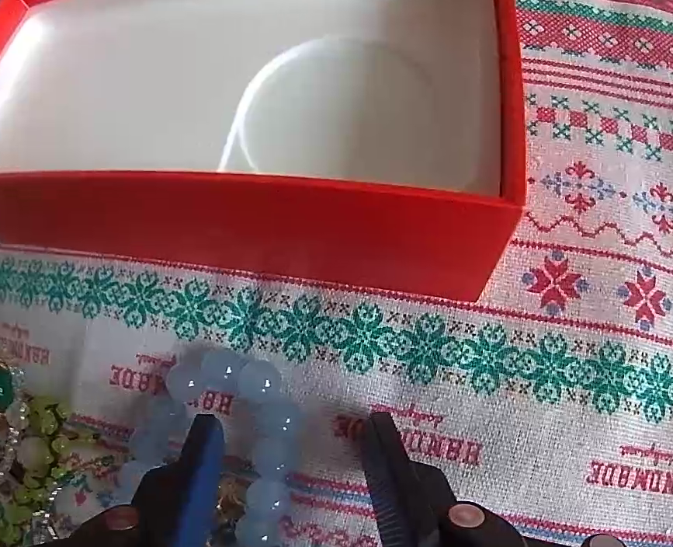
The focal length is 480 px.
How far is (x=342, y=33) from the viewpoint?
0.115 metres

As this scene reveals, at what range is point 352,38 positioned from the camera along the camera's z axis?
11.3cm

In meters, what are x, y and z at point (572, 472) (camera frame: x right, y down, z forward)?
(0.061, 0.049, 0.104)

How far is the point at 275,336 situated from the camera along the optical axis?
0.128m

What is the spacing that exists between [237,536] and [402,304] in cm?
7.7

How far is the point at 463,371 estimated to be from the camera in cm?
11.7

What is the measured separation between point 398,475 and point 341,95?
0.086 metres

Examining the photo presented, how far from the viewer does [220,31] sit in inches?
4.81

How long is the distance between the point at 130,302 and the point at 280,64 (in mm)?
82

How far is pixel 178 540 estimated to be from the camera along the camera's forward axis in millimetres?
68

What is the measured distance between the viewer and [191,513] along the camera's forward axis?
78mm

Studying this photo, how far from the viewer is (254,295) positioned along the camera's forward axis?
133 mm

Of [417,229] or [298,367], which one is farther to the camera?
[298,367]

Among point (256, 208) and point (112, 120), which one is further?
point (112, 120)

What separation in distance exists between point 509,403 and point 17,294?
0.540 ft

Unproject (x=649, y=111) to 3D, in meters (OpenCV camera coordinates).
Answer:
(0.105, -0.055, 0.128)

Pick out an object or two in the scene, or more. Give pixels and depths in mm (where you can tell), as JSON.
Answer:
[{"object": "pale blue bead bracelet", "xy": [262, 444]}, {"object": "green bead string", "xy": [33, 475]}, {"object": "red box", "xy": [231, 218], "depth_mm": 97}]
